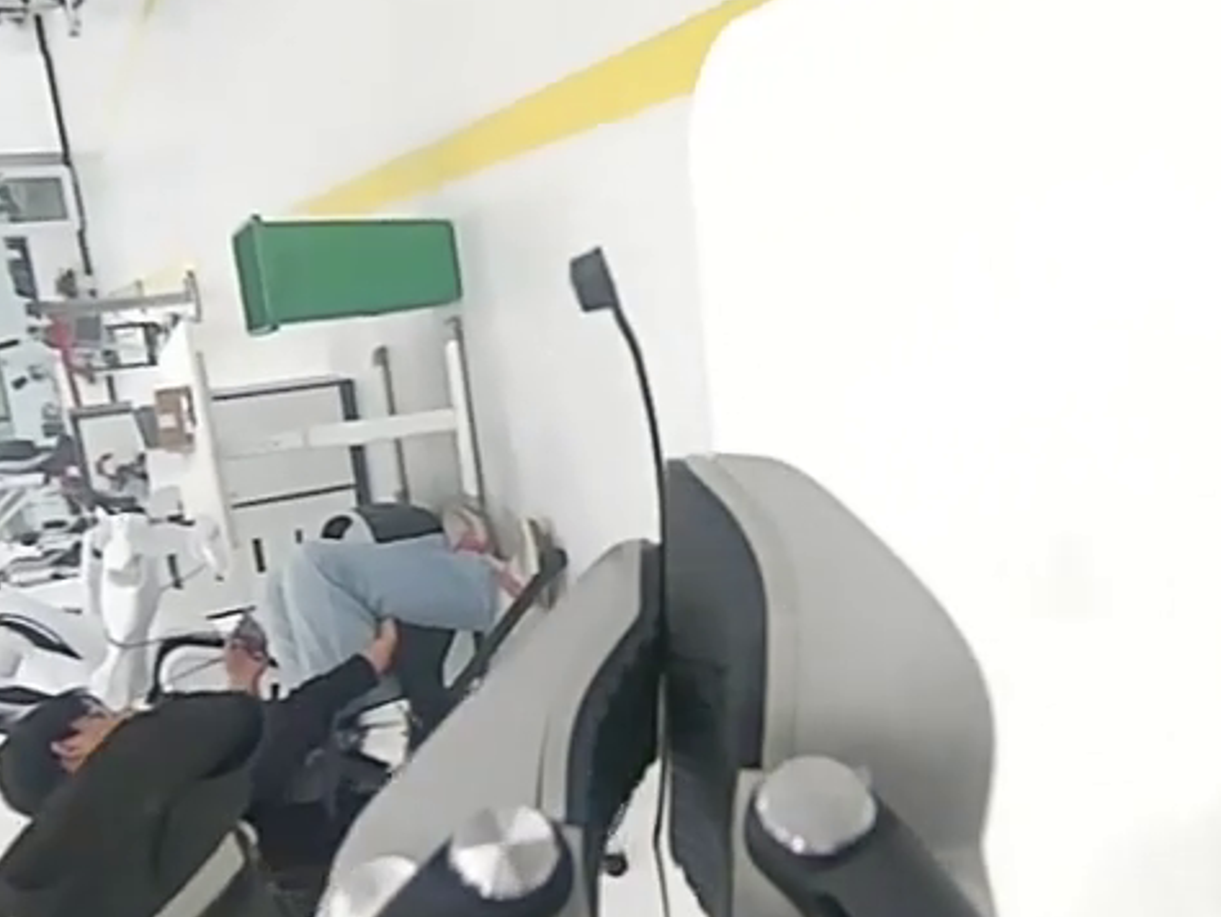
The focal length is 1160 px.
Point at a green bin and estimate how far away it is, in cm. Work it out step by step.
Position in the image: (300, 274)
Edges: (240, 278), (454, 247)
Size in the image = sqrt((454 - 240)**2 + (278 - 247)**2) = 216 px
True size ~ 46.2 cm
Distance from the camera = focal length * true size / size in the image = 1160 * 46.2 / 216 = 248.1 cm
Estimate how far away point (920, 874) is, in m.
0.083
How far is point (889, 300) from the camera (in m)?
0.400
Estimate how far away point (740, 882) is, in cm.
8.9
